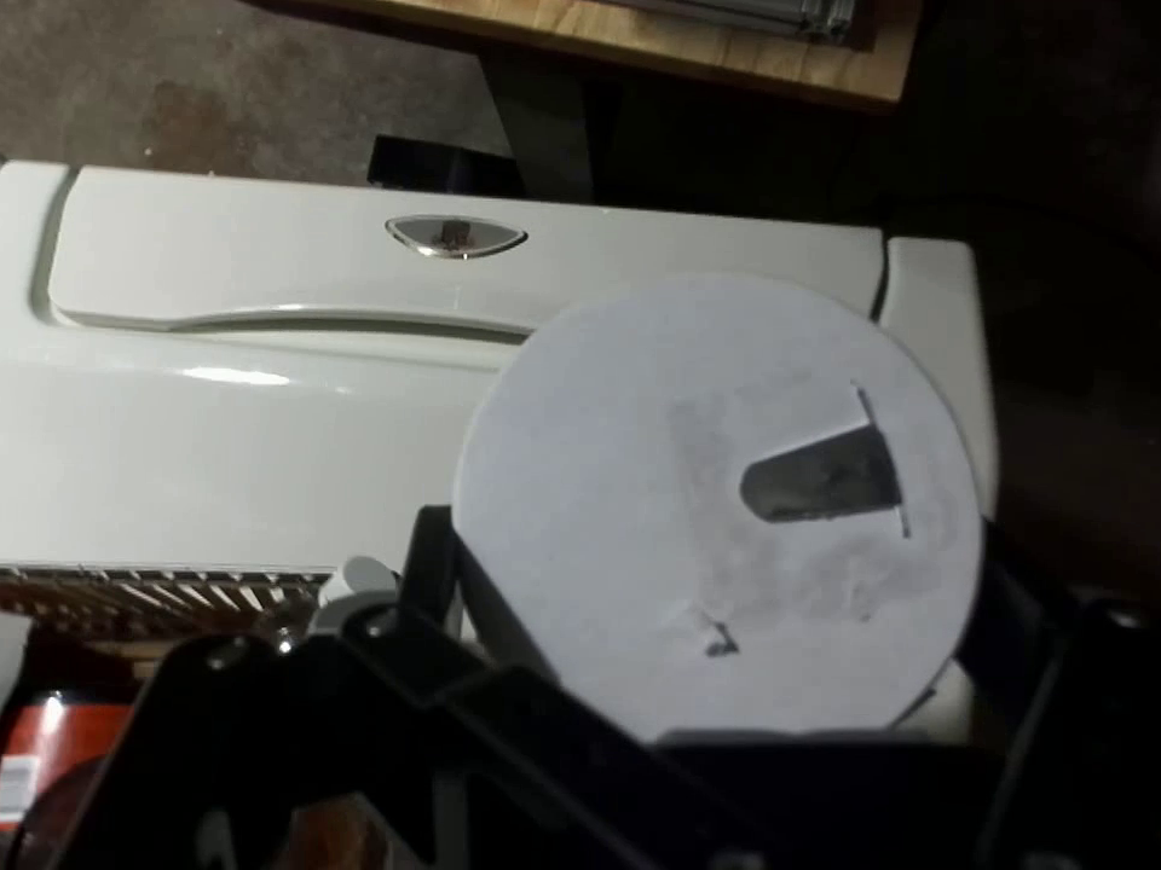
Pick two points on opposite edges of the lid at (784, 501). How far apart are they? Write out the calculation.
True size ~ 8.4 cm
Opposite edges: (452, 515), (976, 493)
Size in pixels = sqrt((976 - 452)**2 + (515 - 493)**2) = 524 px
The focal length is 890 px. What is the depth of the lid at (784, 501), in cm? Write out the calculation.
Distance = focal length * true size / size in pixels = 890 * 8.4 / 524 = 14.3 cm
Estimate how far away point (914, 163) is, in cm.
139.9
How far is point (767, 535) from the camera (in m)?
0.143
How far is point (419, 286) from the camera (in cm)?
56.4
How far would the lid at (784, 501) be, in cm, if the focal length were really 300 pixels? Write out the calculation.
Distance = focal length * true size / size in pixels = 300 * 8.4 / 524 = 4.8 cm
